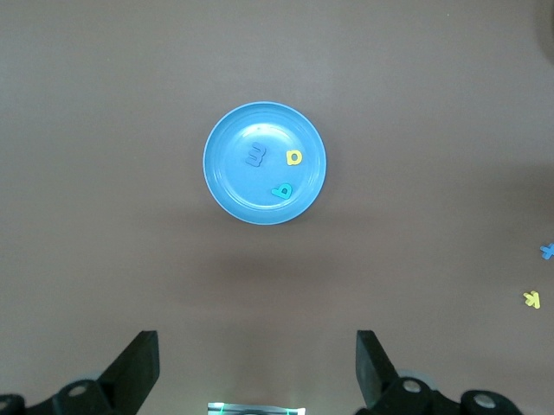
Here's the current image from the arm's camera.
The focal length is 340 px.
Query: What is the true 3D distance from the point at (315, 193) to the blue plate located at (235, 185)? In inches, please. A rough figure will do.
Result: Approx. 5 in
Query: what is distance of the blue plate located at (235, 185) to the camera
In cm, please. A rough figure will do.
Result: Approx. 56 cm
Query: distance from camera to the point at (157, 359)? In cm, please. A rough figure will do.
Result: Approx. 15 cm
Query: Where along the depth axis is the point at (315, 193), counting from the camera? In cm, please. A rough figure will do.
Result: Approx. 55 cm
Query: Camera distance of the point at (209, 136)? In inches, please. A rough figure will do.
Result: Approx. 21 in
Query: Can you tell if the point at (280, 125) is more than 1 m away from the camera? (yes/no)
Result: No
